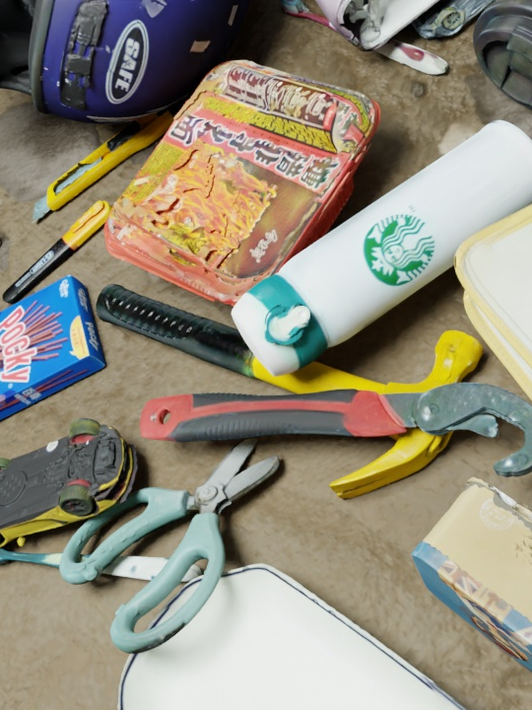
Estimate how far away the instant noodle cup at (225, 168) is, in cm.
68.3
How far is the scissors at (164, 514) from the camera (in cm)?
59.5
